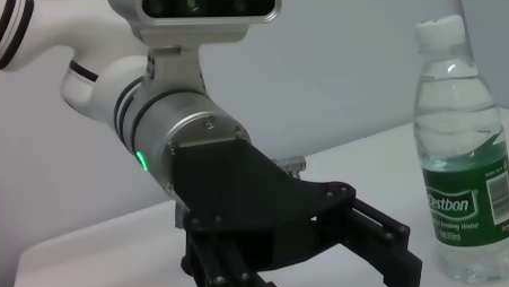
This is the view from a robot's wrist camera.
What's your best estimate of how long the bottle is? 17.5 cm.
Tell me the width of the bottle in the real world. 5.7 cm.
